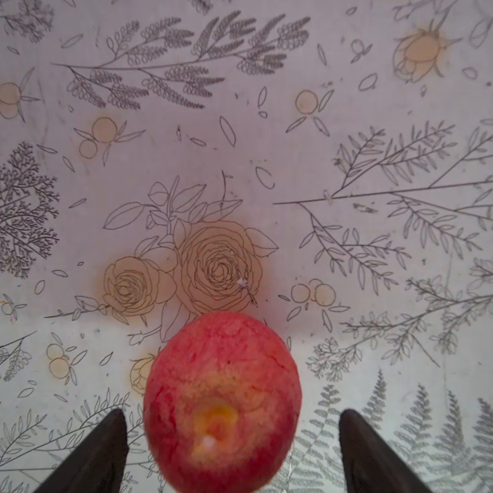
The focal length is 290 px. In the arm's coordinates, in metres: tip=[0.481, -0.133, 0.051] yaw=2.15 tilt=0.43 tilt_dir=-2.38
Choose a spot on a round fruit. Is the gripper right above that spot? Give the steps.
Round fruit: pixel (222, 392)
Going straight down, the gripper lands at: (236, 422)
Offset right in the picture ~ -0.003 m
Offset up in the picture ~ 0.014 m
Picture right, in the arm's axes = (cos(yaw), sin(yaw)) = (cos(2.15), sin(2.15)) = (-0.547, 0.837)
Picture up, in the arm's axes = (-sin(yaw), cos(yaw)) = (-0.837, -0.547)
Move = offset right * picture right + offset up * picture up = -0.003 * (-0.547, 0.837) + 0.014 * (-0.837, -0.547) = (-0.010, -0.010) m
Target = tip + move = (0.481, -0.133) + (-0.010, -0.010) = (0.471, -0.143) m
Distance to move = sqrt((-0.010)**2 + (-0.010)**2) = 0.014 m
Lined up (within 0.02 m)? 0.014 < 0.02, so yes
